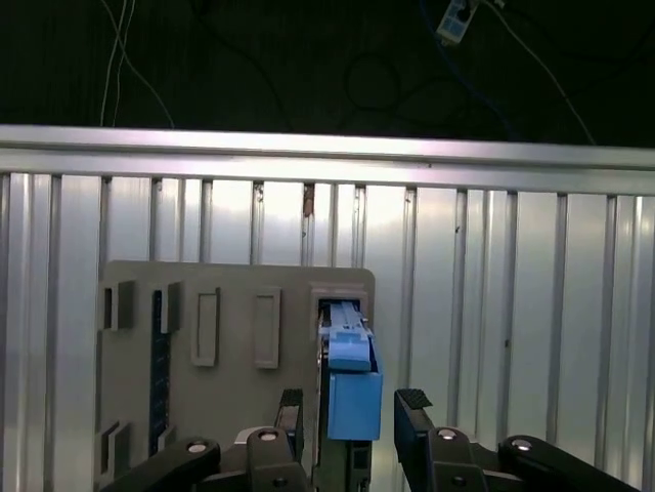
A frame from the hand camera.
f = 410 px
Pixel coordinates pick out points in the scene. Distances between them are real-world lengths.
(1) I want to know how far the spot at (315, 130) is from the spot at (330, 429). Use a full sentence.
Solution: As the crow flies, the spot at (315, 130) to the spot at (330, 429) is 1.082 metres.
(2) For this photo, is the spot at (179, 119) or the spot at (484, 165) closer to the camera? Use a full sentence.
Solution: Between the spot at (179, 119) and the spot at (484, 165), the one more in the foreground is the spot at (484, 165).
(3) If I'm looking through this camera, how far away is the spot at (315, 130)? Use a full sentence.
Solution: The estimated depth of the spot at (315, 130) from the camera is 1.158 metres.
